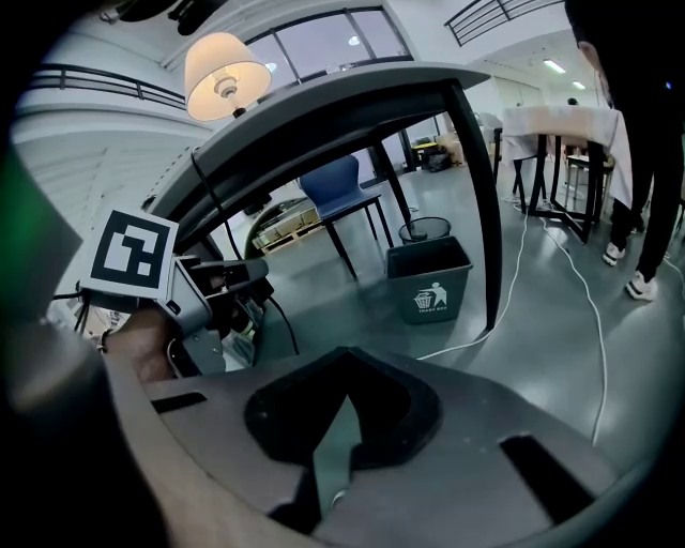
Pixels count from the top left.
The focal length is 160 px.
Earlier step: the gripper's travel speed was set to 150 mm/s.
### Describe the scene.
A wide-angle view shows a bright indoor space with a smooth grey floor, a dark-legged table with a lit lamp on it, and a blue chair behind. A bin with a printed logo sits by the table, and cables run across the floor. On the right, a person in dark trousers stands near a cloth-covered table.

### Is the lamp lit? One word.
Yes

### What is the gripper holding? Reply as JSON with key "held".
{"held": null}

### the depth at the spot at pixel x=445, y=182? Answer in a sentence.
The spot at pixel x=445, y=182 lies at roughly 1937 mm from the camera.

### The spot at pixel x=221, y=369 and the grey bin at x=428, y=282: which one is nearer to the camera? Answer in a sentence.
Of the grey bin at x=428, y=282 and the spot at pixel x=221, y=369, the one nearer the lens is the spot at pixel x=221, y=369.

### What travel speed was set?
The travel speed was set to 150 mm/s.

